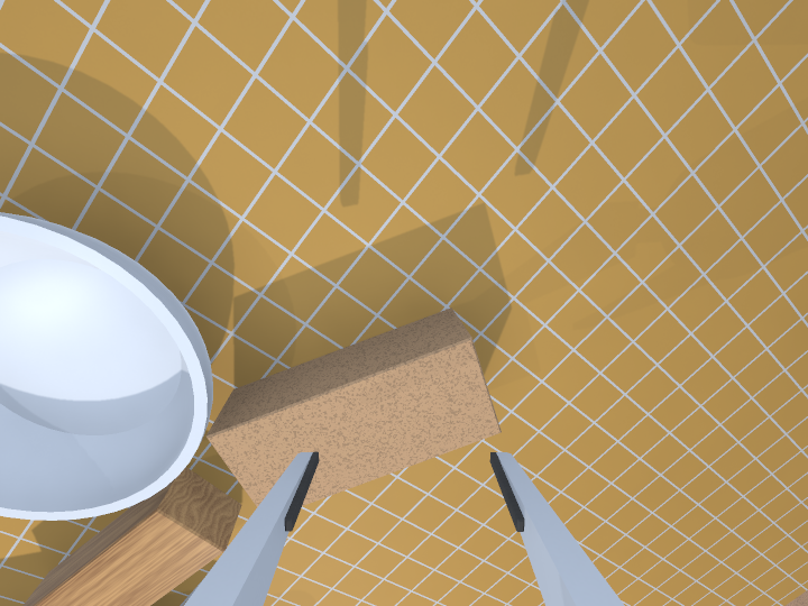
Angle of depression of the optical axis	69 degrees
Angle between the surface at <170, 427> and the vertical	46 degrees
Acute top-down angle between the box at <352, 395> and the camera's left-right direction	20 degrees
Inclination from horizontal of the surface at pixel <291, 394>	90 degrees
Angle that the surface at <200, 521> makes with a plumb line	0 degrees
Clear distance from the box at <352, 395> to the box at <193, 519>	0.036 metres
